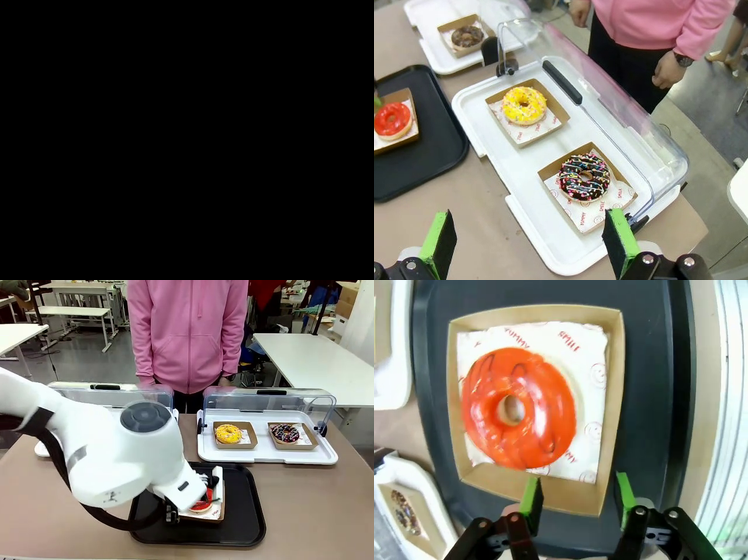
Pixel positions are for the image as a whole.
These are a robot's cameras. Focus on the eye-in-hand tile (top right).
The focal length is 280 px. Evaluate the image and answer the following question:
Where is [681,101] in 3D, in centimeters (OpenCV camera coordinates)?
(90.3, -28.5, 196.1)

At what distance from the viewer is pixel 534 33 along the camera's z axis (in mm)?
527

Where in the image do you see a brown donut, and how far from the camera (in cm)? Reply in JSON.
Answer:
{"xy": [466, 35], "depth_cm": 71.1}

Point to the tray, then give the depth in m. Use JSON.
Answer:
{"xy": [416, 161], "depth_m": 0.523}

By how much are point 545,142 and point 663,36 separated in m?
0.425

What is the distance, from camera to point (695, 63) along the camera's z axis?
227.1 cm

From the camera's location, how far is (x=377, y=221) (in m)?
0.441

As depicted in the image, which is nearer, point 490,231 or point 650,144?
point 650,144

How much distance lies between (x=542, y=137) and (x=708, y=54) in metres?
2.450

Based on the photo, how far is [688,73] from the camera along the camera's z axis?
216.7 cm

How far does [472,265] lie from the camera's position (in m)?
0.429

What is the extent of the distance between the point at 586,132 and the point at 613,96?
0.518 ft

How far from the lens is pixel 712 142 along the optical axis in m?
1.762

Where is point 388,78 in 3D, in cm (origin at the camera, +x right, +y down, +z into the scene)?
(-45.8, -16.1, 63.8)

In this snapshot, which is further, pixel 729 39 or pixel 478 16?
pixel 729 39

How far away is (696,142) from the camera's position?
68.92 inches

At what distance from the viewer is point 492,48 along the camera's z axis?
65.9 cm

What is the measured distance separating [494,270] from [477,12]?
0.756 meters

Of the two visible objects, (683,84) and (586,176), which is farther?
(683,84)
